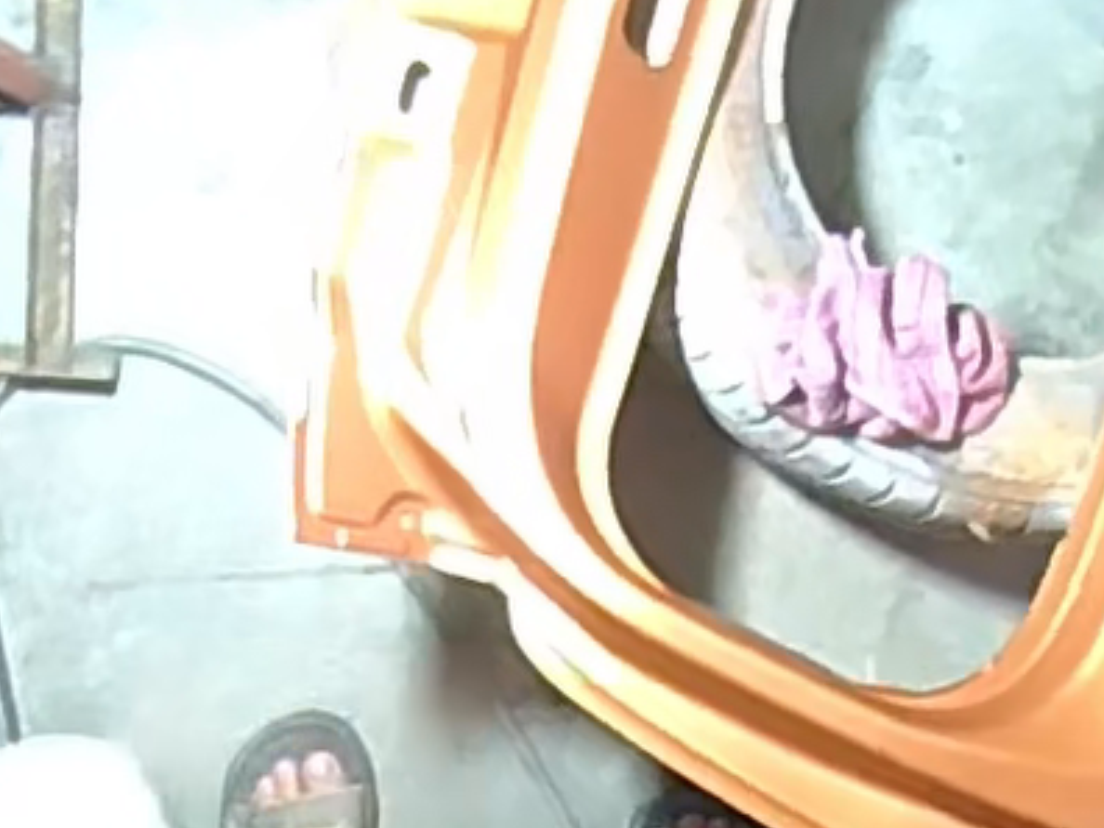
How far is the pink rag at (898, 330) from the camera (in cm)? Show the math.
Opposite edges: (749, 363), (1016, 363)
Actual size ≈ 17.7 cm
Size in pixels = 1016 − 749 = 267 px
Focal length ≈ 1640 px
Depth = focal length × actual size ÷ size in pixels = 1640 × 17.7 ÷ 267 = 108.7 cm
